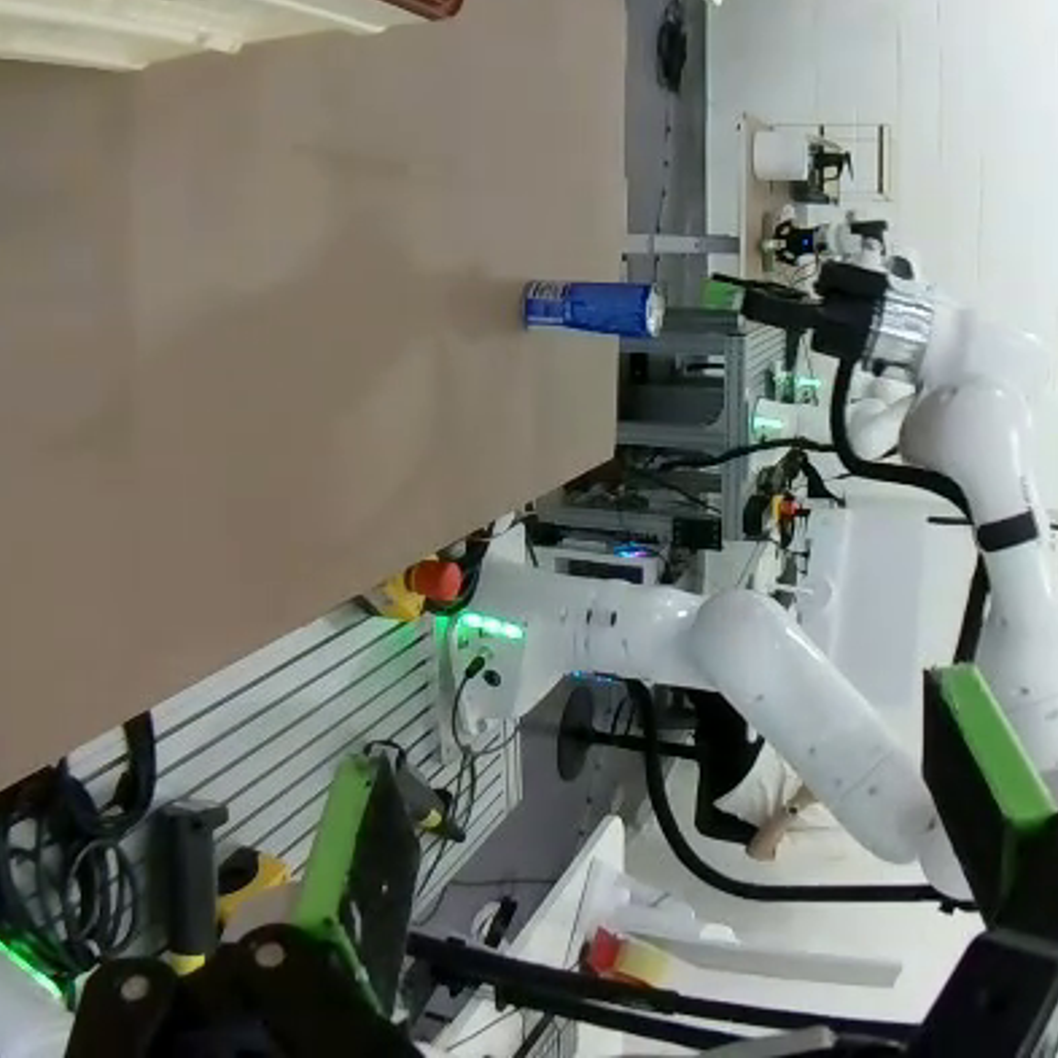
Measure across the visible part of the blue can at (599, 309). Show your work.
Real span ≈ 13.6 cm
Edges: (525, 307), (662, 311)
Apparent span = √((662 - 525)² + (311 - 307)²) = 137 px
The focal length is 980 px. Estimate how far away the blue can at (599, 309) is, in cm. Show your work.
Depth = focal length × real span / apparent span = 980 × 13.6 / 137 = 97.3 cm
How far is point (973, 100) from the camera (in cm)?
391.6
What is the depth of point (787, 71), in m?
4.229
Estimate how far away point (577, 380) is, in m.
1.106
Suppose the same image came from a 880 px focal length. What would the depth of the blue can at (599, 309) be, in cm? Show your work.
Depth = focal length × real span / apparent span = 880 × 13.6 / 137 = 87.4 cm
